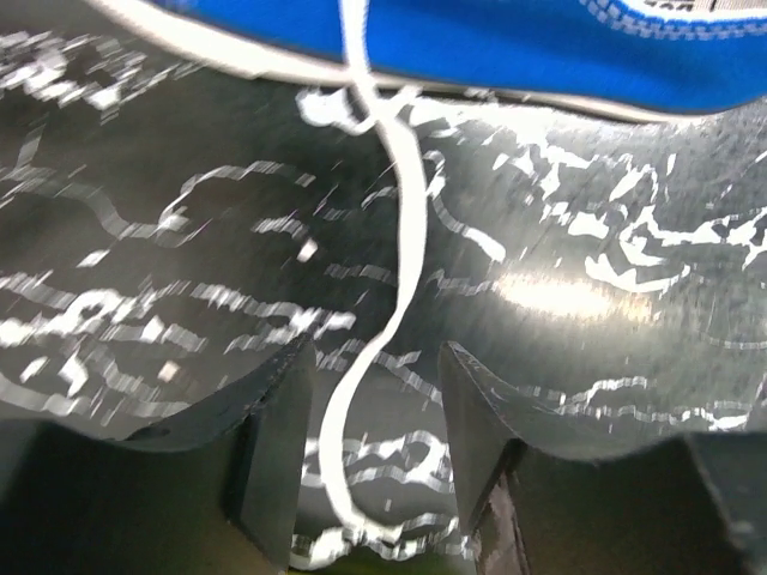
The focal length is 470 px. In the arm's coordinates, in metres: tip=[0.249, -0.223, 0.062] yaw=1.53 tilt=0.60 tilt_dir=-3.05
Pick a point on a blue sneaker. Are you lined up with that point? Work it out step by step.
Blue sneaker: at (672, 56)
Spot straight below the gripper: (391, 306)
Gap right in the picture ≈ 0.073 m
Gap up in the picture ≈ 0.084 m
Picture right, in the arm's axes = (cos(yaw), sin(yaw)) = (cos(1.53), sin(1.53)) = (0.041, 0.999)
Picture up, in the arm's axes = (-sin(yaw), cos(yaw)) = (-0.999, 0.041)
Move = gap right × picture right + gap up × picture up = 0.073 × (0.041, 0.999) + 0.084 × (-0.999, 0.041) = (-0.081, 0.076) m
Target = tip + move = (0.249, -0.223) + (-0.081, 0.076) = (0.168, -0.147) m
Length of the move = √((-0.081)² + 0.076²) = 0.111 m
Lined up (within 0.02 m)? 0.111 ≥ 0.02, so no
